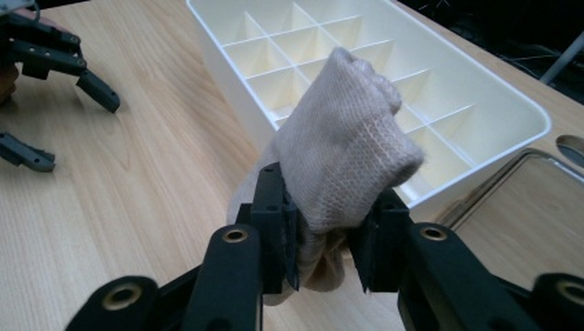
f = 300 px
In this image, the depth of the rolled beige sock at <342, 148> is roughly 78mm.
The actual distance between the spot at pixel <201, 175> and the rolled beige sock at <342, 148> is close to 205mm.
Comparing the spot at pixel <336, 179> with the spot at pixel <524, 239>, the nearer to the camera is the spot at pixel <336, 179>.
